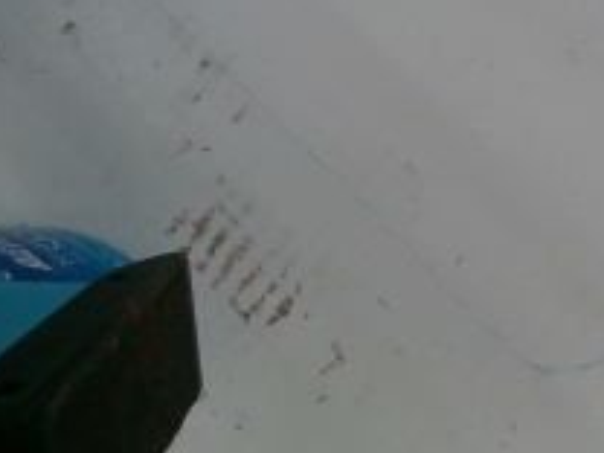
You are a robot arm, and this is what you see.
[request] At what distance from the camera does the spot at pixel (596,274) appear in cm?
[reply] 30.1
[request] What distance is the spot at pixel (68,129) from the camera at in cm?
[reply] 38.9
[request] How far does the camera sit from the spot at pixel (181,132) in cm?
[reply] 37.0
